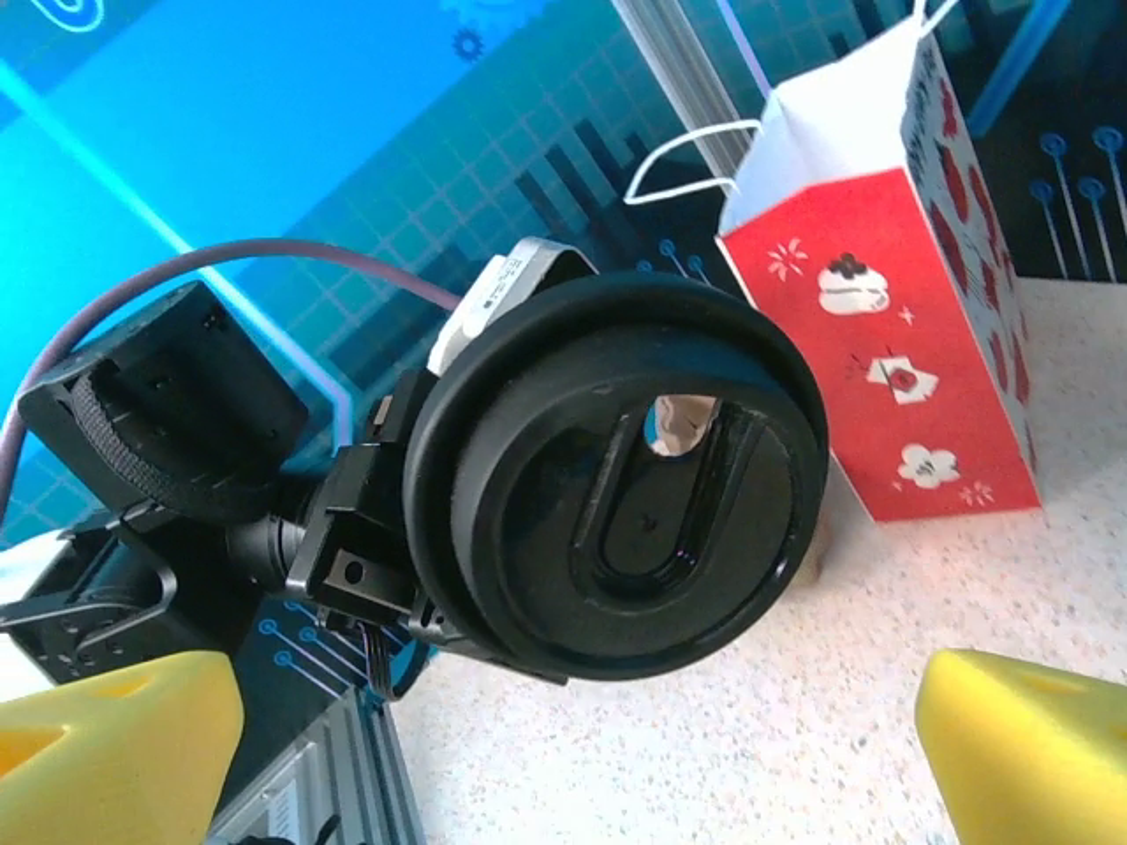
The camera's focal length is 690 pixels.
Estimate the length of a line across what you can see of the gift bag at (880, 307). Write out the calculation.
True size: about 32.0 cm
Edge pixels: (771, 96), (985, 509)
Apparent size = sqrt((985 - 771)^2 + (509 - 96)^2) = 465 px
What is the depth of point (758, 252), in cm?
38.7
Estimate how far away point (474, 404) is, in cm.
12.3
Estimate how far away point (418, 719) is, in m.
0.677
